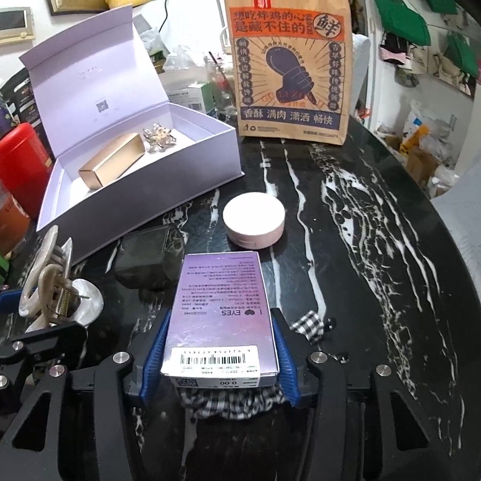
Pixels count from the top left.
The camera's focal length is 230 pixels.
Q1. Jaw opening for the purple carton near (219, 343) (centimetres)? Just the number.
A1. 4.8

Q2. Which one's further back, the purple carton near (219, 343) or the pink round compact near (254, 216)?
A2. pink round compact

